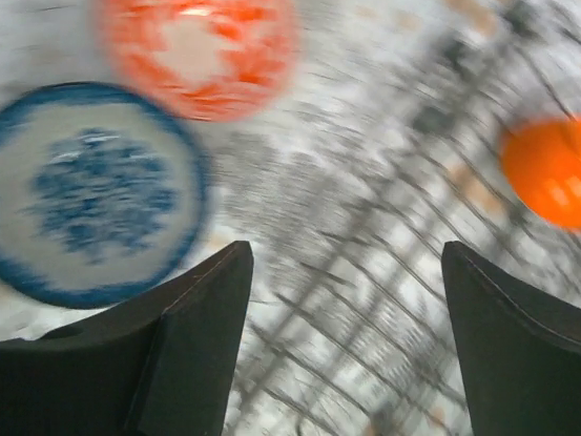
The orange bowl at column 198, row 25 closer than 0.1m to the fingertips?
Nope.
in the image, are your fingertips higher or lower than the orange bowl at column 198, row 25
Lower.
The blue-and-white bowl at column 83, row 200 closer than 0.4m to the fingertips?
Yep.
